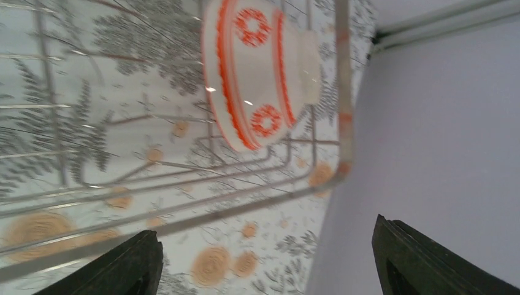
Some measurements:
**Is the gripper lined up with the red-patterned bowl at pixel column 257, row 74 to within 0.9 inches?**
Nope

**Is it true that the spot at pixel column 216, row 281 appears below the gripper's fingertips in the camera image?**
Yep.

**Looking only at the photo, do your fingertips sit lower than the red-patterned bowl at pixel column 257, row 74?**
Yep.

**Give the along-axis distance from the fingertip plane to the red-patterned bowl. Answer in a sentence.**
Looking down the gripper's axis, the fingertips are behind the red-patterned bowl by 3 inches.

